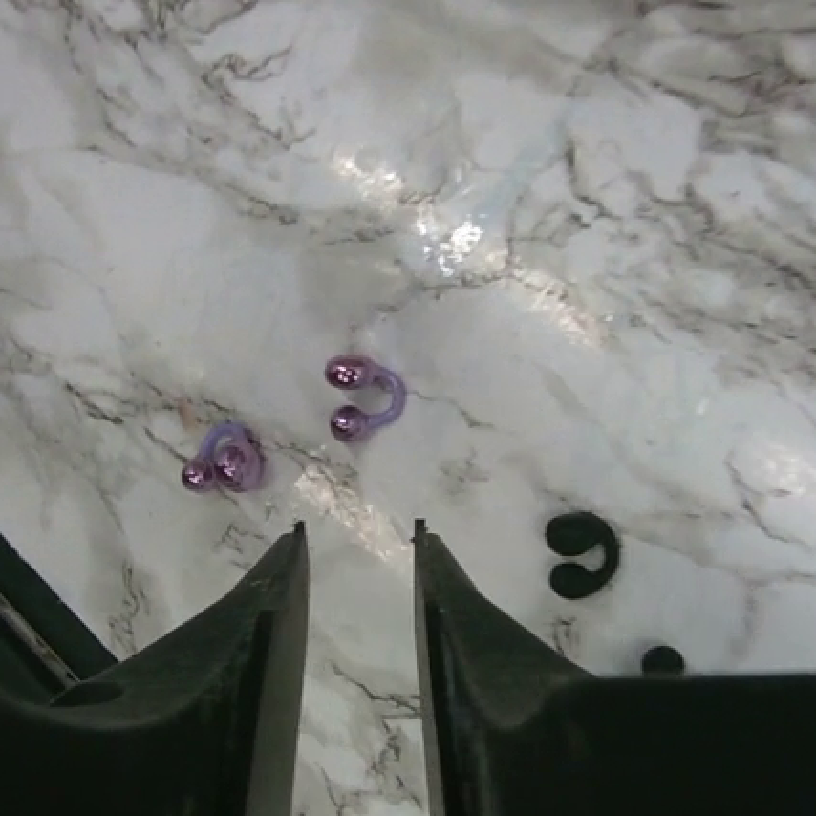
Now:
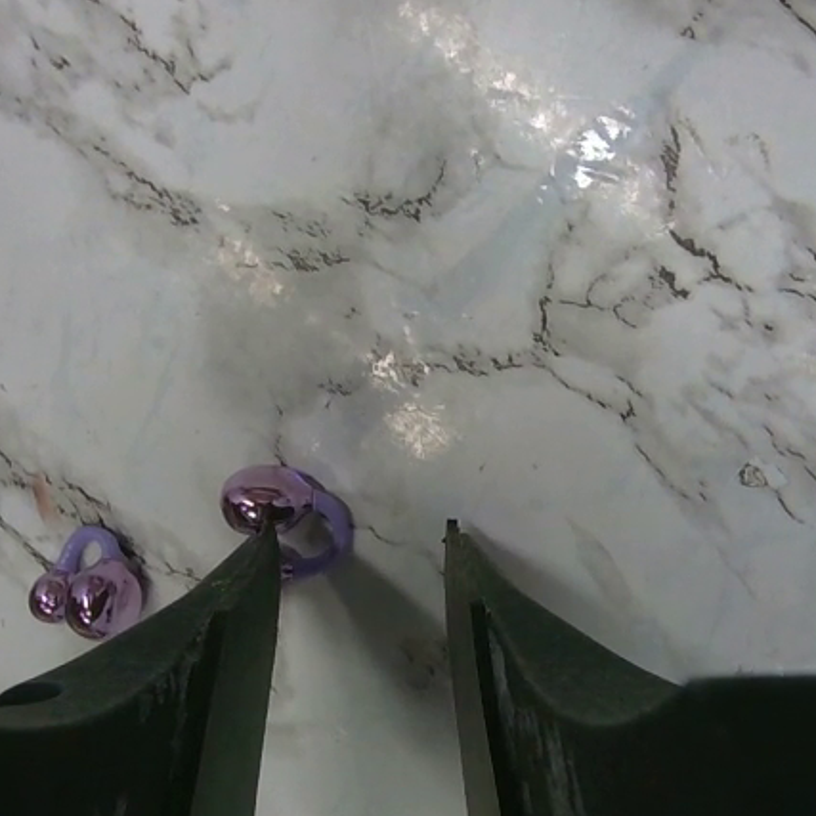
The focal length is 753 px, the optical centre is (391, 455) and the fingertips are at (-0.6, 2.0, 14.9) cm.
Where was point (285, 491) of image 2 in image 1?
[362, 367]
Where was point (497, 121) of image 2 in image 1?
[474, 146]
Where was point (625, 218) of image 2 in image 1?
[550, 189]
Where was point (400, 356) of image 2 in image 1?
[427, 283]
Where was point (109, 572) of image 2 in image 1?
[240, 446]
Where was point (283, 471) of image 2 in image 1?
[359, 359]
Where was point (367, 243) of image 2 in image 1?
[403, 221]
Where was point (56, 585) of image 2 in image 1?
[200, 464]
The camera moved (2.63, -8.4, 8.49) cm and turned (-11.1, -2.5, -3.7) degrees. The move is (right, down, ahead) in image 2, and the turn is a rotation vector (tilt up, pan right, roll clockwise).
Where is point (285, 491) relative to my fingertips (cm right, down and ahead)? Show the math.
Same point in image 1: (362, 367)
Lens distortion: small
Without the rotation = (362, 367) rotated by (11.1, 2.5, 3.7) degrees = (405, 213)
Parallax in y = 213 - 491 = -278 px
Pixels from centre = 213 - 455 = -242 px
Depth = (focal length * move down - pixels from centre * move ahead) / parallax = (753 * (-8.4) - (-242) * 8.49) / (-278) = (-6325.2 - (-2054.58)) / (-278) = -4270.62 / (-278) = 15.4 cm
Right of the camera = (x - centre x) * depth / focal length = (285 - 391) * 15.4 / 753 = -2.2 cm
Down from the camera = (y - centre y) * depth / focal length = (491 - 455) * 15.4 / 753 = 0.7 cm
From the fingertips = (right, down, depth) - fingertips = (-2.2, 0.7, 15.4) - (-0.6, 2.0, 14.9) = (-1.6, -1.3, 0.5) cm
Between the fingers? maybe
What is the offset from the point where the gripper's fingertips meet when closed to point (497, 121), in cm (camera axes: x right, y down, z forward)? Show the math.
Same point in image 1: (474, 146)
Lens distortion: small
Without the rotation = (474, 146) rotated by (11.1, 2.5, 3.7) degrees = (546, -36)
Parallax in y = -36 - 121 = -157 px
Pixels from centre = -36 - 455 = -491 px
Depth = (focal length * move down - pixels from centre * move ahead) / parallax = (753 * (-8.4) - (-491) * 8.49) / (-157) = (-6325.2 - (-4168.59)) / (-157) = -2156.61 / (-157) = 13.7 cm
Right of the camera = (x - centre x) * depth / focal length = (497 - 391) * 13.7 / 753 = 1.9 cm
Down from the camera = (y - centre y) * depth / focal length = (121 - 455) * 13.7 / 753 = -6.1 cm
From the fingertips = (right, down, depth) - fingertips = (1.9, -6.1, 13.7) - (-0.6, 2.0, 14.9) = (2.5, -8.1, -1.2) cm
Between the fingers? no
